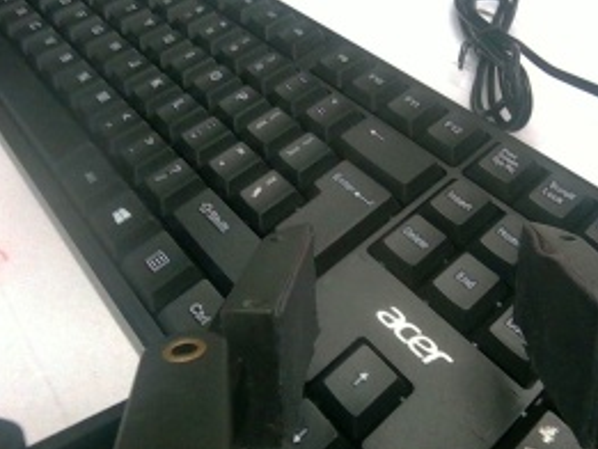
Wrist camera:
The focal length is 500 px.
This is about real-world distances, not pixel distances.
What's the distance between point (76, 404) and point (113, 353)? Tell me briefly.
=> Estimated: 0.016 m.
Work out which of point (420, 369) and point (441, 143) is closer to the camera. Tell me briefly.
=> Point (420, 369).
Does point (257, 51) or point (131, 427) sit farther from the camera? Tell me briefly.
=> Farther: point (257, 51)
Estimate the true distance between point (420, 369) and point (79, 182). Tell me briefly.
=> About 0.129 m, straight-line.
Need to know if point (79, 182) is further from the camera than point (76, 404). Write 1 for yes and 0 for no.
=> 1
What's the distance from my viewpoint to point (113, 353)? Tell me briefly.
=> Looks like 0.157 m.
